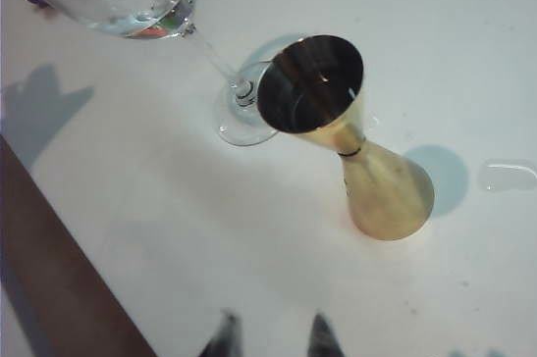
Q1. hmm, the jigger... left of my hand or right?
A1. right

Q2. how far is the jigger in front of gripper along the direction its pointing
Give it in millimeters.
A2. 87

